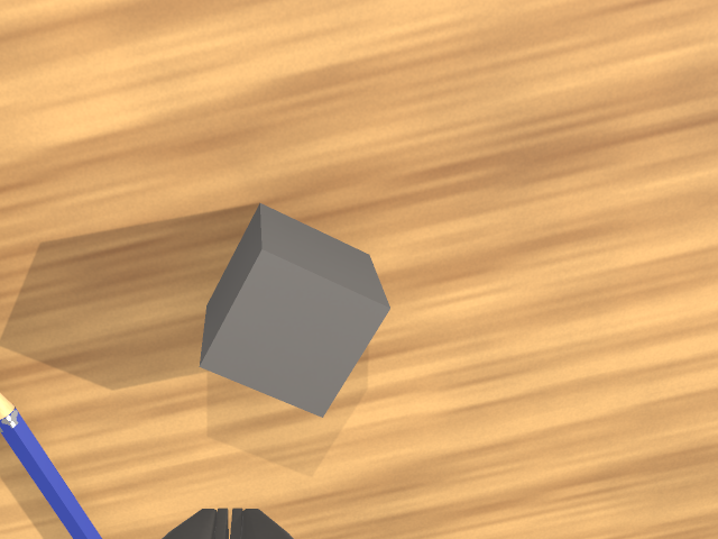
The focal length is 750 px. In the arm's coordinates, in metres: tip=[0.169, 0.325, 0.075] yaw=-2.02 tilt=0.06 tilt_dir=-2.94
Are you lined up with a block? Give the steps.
Block: pixel (292, 312)
Where the gripper would land: (234, 418)
Gap right in the picture ~ 0.013 m
Gap up in the picture ~ 0.046 m
Picture right, in the arm's axes = (cos(yaw), sin(yaw)) = (cos(-2.02), sin(-2.02)) = (-0.434, -0.901)
Picture up, in the arm's axes = (-sin(yaw), cos(yaw)) = (0.901, -0.434)
Move = gap right * picture right + gap up * picture up = 0.013 * (-0.434, -0.901) + 0.046 * (0.901, -0.434) = (0.036, -0.032) m
Target = tip + move = (0.169, 0.325) + (0.036, -0.032) = (0.205, 0.293) m
Distance to move = sqrt(0.036**2 + (-0.032)**2) = 0.048 m
Lined up (within 0.02 m)? 0.048 >= 0.02, so no
